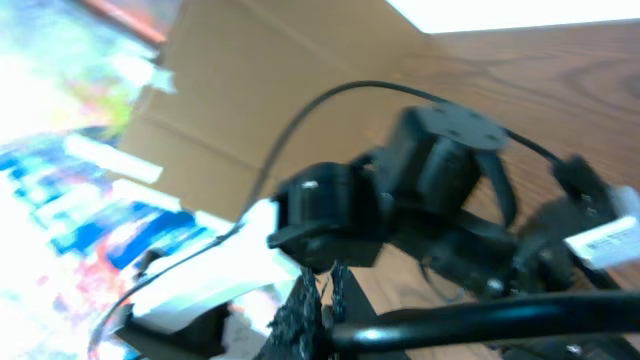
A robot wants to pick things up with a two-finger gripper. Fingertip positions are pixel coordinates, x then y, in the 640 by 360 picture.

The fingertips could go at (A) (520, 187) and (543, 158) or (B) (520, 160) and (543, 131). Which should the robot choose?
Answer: B

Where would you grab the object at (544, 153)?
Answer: [[527, 155], [541, 139]]

